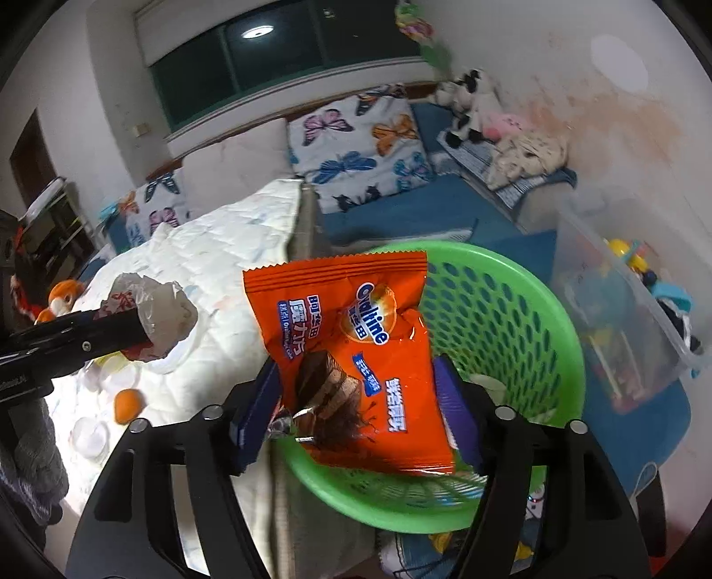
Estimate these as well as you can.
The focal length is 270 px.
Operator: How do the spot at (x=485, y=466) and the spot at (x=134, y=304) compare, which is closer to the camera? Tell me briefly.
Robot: the spot at (x=485, y=466)
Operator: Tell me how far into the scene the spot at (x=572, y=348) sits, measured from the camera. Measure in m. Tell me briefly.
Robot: About 0.172 metres from the camera.
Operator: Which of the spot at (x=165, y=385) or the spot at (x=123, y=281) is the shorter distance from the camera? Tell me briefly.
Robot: the spot at (x=123, y=281)
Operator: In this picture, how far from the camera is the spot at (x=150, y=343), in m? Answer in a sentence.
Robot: I'd estimate 0.109 metres.
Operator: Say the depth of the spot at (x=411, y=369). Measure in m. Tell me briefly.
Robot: About 0.113 metres from the camera.
